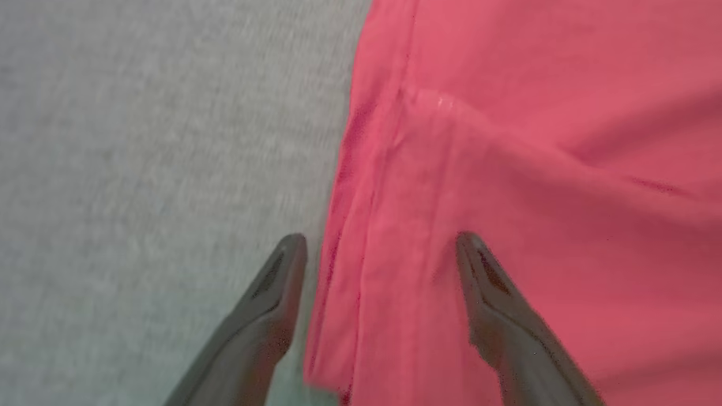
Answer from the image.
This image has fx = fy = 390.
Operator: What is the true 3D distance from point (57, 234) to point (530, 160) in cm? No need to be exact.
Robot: 13 centimetres
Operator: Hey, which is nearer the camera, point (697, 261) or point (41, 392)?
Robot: point (41, 392)
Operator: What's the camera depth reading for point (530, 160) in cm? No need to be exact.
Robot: 11 centimetres
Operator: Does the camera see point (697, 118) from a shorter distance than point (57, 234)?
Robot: no
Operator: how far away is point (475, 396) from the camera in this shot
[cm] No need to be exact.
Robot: 10 centimetres
